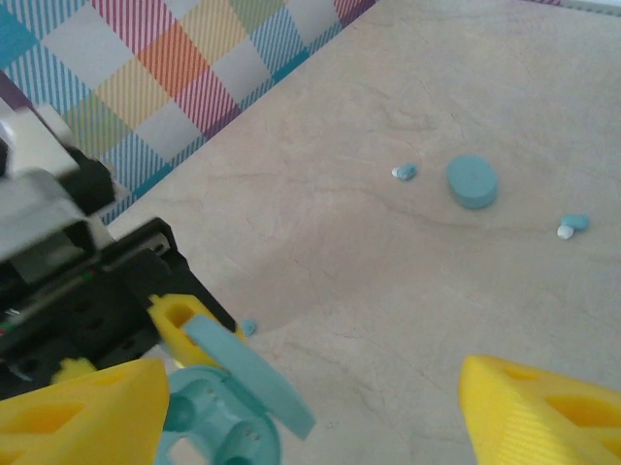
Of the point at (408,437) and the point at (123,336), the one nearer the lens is the point at (123,336).
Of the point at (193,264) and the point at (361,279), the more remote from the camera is the point at (193,264).
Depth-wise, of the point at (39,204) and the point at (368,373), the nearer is the point at (39,204).
